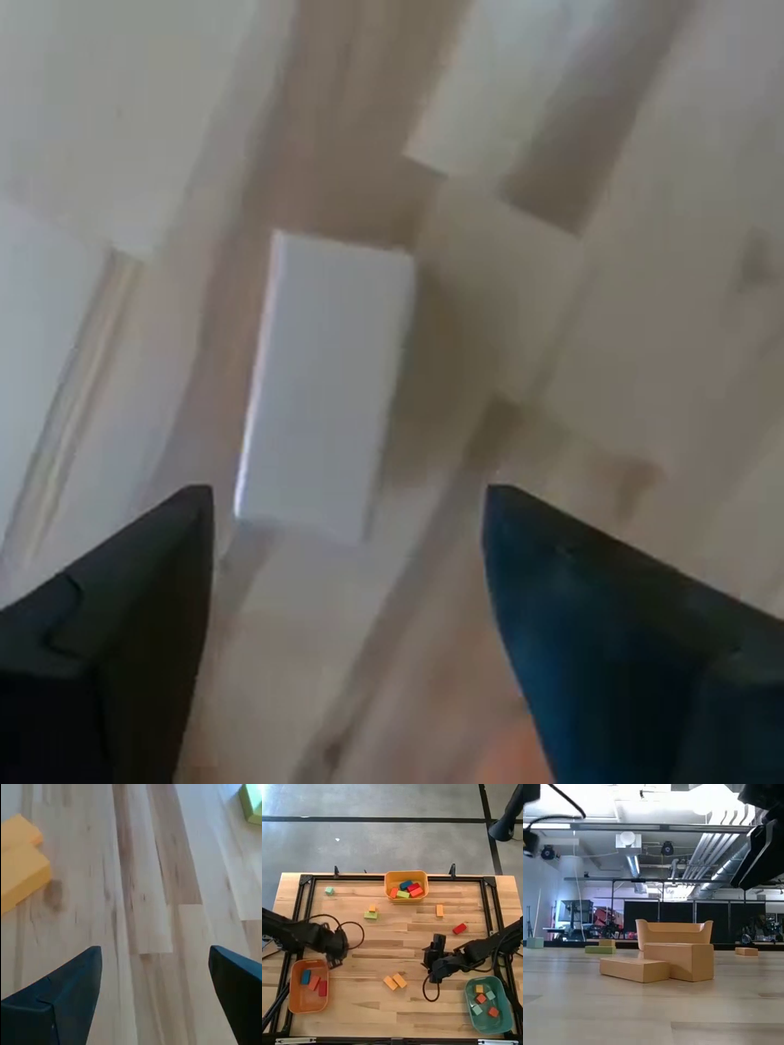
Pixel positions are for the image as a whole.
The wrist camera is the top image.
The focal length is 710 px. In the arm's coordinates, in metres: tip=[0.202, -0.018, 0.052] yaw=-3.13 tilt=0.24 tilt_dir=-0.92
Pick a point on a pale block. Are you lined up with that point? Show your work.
Pale block: at (327, 415)
Spot straight below the gripper: (369, 456)
Gap right in the picture ≈ -0.009 m
Gap up in the picture ≈ 0.009 m
Picture right, in the arm's axes = (cos(yaw), sin(yaw)) = (cos(-3.13), sin(-3.13)) = (-1.000, -0.012)
Picture up, in the arm's axes = (-sin(yaw), cos(yaw)) = (0.012, -1.000)
Move = gap right · picture right + gap up · picture up = -0.009 · (-1.000, -0.012) + 0.009 · (0.012, -1.000) = (0.009, -0.009) m
Target = tip + move = (0.202, -0.018) + (0.009, -0.009) = (0.211, -0.027) m
Length of the move = √(0.009² + (-0.009)²) = 0.013 m
Lined up (within 0.02 m)? 0.013 < 0.02, so yes
